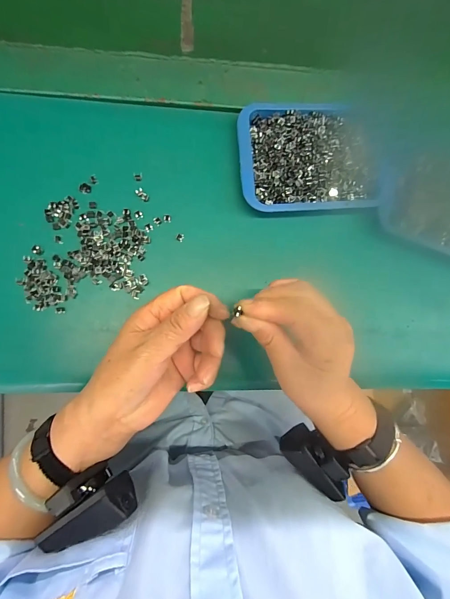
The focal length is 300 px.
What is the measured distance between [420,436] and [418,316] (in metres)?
0.909

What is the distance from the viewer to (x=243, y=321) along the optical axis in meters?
0.214

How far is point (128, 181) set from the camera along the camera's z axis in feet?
1.036

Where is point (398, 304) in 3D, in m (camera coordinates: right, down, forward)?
(0.188, 0.005, 0.330)

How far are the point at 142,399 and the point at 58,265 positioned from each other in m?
0.170

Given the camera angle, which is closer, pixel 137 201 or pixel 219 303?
pixel 219 303

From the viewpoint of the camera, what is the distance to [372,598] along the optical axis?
0.626 feet

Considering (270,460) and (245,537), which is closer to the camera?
(245,537)

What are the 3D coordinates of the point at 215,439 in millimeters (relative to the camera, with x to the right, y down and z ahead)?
(-12, 175, 378)

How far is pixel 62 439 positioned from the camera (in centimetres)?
22.2

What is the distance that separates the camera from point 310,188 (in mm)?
311

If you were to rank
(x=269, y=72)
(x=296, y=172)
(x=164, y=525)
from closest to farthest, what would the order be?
1. (x=164, y=525)
2. (x=296, y=172)
3. (x=269, y=72)

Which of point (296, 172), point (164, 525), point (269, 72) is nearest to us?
point (164, 525)

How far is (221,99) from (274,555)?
0.414 metres

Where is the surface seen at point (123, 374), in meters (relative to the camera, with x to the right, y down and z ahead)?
(-0.070, 0.052, 0.208)

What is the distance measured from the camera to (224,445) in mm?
374

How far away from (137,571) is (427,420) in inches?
43.83

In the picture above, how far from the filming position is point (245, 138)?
314 millimetres

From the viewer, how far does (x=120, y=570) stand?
18.7 centimetres

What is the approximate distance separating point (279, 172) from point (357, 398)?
0.748 feet

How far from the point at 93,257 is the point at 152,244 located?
0.059m

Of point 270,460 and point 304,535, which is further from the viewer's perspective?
point 270,460

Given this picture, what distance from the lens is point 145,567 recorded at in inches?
7.17
